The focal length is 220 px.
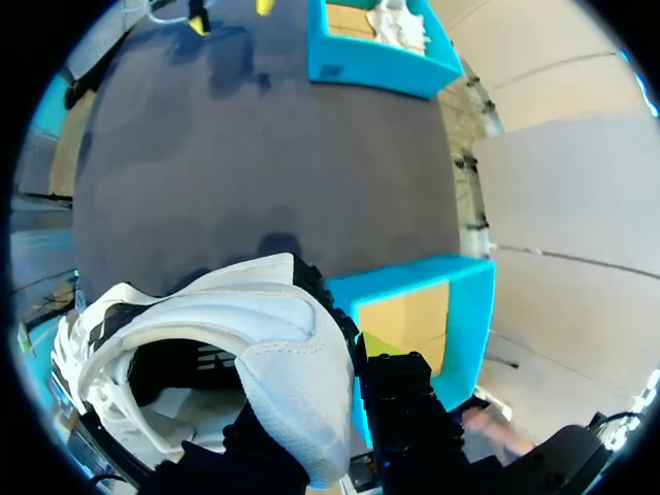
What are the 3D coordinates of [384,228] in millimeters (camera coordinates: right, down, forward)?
(78, -49, 420)

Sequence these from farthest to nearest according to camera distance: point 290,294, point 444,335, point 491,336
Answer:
point 491,336 > point 444,335 > point 290,294

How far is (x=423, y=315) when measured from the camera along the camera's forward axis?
0.473m

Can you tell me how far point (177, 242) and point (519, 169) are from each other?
166.4cm

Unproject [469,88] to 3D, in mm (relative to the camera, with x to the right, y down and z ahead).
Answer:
(1240, -1638, 1407)

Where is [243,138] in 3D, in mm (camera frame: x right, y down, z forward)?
(-180, -206, 320)

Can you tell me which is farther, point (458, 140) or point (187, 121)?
point (458, 140)

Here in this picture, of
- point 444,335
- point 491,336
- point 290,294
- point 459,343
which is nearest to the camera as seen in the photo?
point 290,294

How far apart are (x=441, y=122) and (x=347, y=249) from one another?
1.329ft

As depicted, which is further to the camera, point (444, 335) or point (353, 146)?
point (444, 335)

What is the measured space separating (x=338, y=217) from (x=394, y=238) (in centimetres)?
12.3

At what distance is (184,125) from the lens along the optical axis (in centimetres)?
27.6

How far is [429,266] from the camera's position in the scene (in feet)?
1.284

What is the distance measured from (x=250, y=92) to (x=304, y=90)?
109 mm

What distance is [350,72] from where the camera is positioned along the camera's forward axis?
0.316m

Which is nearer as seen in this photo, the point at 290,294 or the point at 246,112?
the point at 290,294

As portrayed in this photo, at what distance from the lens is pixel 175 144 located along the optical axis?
27.8cm

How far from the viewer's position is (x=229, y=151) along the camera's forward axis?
1.036ft

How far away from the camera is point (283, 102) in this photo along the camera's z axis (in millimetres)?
329

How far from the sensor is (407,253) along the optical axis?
44.3cm

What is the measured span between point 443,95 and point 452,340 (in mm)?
1841

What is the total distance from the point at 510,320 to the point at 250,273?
6.378 feet

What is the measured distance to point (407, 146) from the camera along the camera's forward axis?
1.361 feet
